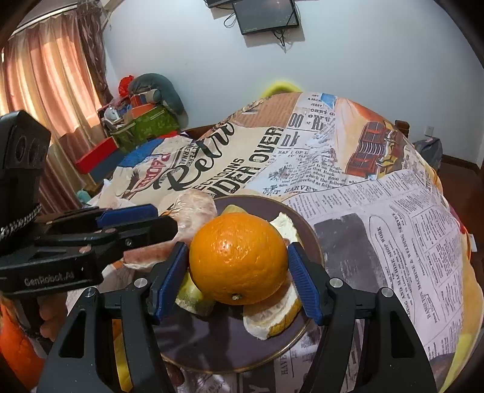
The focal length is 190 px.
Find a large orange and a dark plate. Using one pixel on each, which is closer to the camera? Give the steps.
Large orange: pixel (237, 253), depth ~ 9.8 cm
Dark plate: pixel (214, 344), depth ~ 11.9 cm
Compare the depths: 9.8 < 11.9
Closer to the camera: large orange
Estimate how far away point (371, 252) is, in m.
0.143
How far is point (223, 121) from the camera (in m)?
0.588
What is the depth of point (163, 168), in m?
0.390
